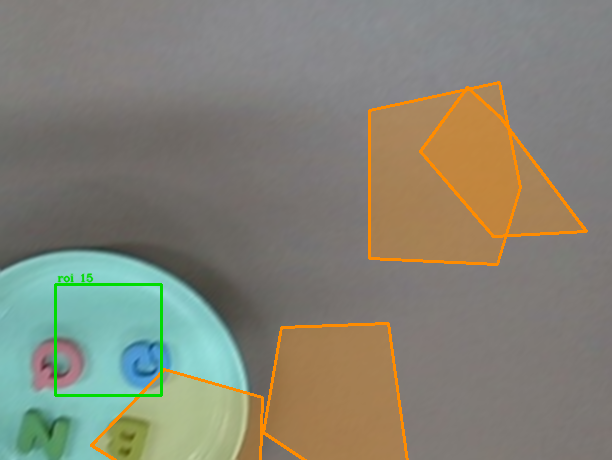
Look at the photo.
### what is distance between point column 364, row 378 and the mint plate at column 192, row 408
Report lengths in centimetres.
~11.6 cm.

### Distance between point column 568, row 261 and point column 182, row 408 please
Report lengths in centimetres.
~26.8 cm.

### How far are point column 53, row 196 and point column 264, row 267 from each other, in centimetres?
~13.8 cm.

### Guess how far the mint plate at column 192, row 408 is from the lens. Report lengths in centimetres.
~49.3 cm.

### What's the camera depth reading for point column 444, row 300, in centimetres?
~49.2 cm.

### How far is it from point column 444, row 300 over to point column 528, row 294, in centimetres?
~5.5 cm.

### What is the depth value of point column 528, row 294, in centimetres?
~49.4 cm.

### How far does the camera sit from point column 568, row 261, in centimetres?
~49.1 cm.

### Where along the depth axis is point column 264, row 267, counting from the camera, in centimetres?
~48.1 cm.

